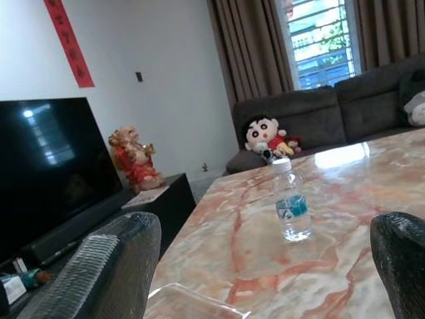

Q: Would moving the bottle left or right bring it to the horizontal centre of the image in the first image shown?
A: Left.
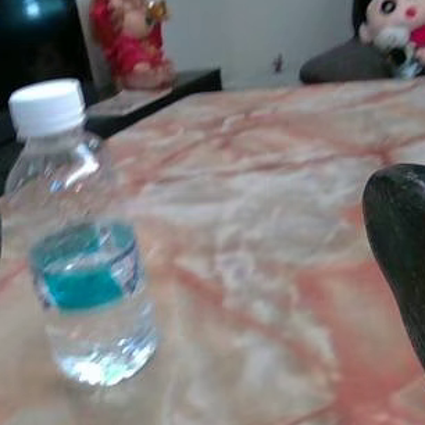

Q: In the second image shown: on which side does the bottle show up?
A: Left.
